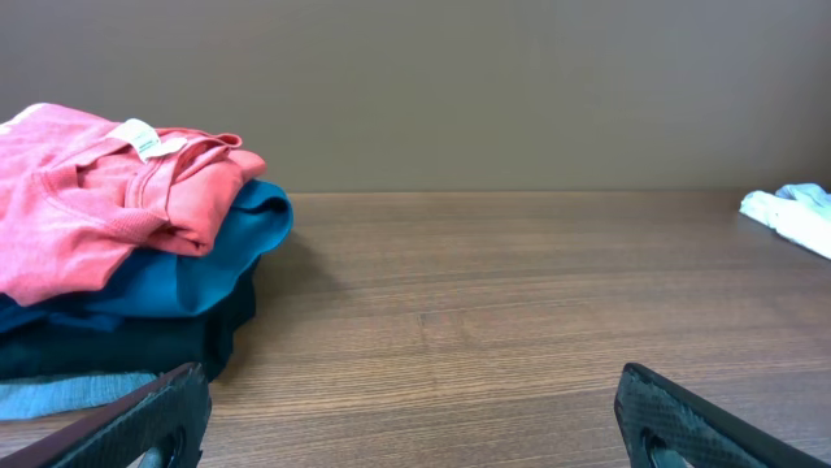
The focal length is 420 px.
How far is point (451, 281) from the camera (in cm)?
43.7
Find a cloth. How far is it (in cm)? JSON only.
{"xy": [35, 397], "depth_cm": 27.0}
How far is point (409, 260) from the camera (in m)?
0.468
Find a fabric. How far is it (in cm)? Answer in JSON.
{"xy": [151, 345], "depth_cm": 26.1}
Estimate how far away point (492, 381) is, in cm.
32.3
